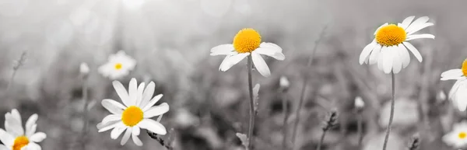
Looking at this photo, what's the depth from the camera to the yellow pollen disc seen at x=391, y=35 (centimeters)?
I'd say 44.4 centimeters.

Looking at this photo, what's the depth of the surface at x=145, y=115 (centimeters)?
I'd say 45.4 centimeters.

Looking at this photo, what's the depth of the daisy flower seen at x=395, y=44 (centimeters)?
I'd say 44.2 centimeters.

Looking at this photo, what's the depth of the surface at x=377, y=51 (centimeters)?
I'd say 44.1 centimeters.

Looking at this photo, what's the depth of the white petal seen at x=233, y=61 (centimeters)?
I'd say 43.8 centimeters.

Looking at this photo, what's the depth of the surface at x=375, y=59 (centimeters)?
I'd say 43.6 centimeters.

